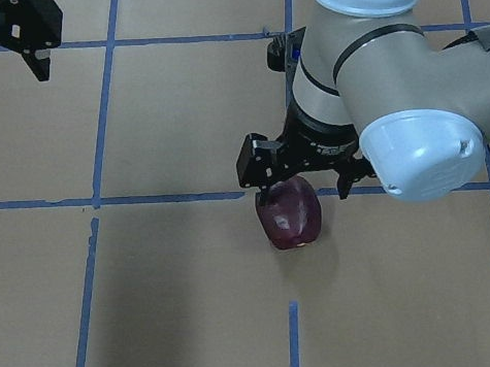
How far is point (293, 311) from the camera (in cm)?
82.4
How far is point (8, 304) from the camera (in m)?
0.841
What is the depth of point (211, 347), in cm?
80.9
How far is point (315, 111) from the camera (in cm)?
62.4
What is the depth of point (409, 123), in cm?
47.9
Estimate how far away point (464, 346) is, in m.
0.798
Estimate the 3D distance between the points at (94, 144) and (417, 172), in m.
0.557
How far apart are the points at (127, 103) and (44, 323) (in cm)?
30.4
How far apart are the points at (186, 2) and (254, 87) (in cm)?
17.6
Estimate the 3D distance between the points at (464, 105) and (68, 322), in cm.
54.2
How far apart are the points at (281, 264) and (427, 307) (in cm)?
17.5
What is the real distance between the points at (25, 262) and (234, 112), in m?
0.320
